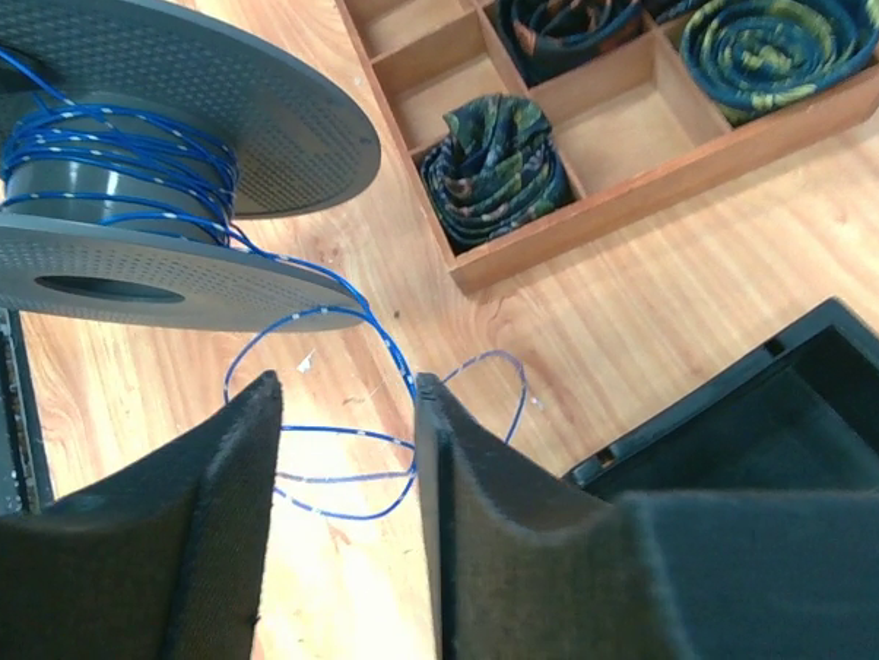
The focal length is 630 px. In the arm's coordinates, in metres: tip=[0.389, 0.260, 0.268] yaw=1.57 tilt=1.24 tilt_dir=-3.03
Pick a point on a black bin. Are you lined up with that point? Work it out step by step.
Black bin: at (814, 411)
Where the gripper would land if lowered vertically: (494, 481)
Gap right in the picture ≈ 0.172 m
Gap up in the picture ≈ 0.031 m
Picture right, in the arm's axes = (cos(yaw), sin(yaw)) = (cos(1.57), sin(1.57)) = (0.001, 1.000)
Picture up, in the arm's axes = (-sin(yaw), cos(yaw)) = (-1.000, 0.001)
Move = gap right × picture right + gap up × picture up = 0.172 × (0.001, 1.000) + 0.031 × (-1.000, 0.001) = (-0.031, 0.172) m
Target = tip + move = (0.389, 0.260) + (-0.031, 0.172) = (0.358, 0.432) m
Length of the move = √((-0.031)² + 0.172²) = 0.175 m
Lined up (within 0.02 m)? 0.175 ≥ 0.02, so no
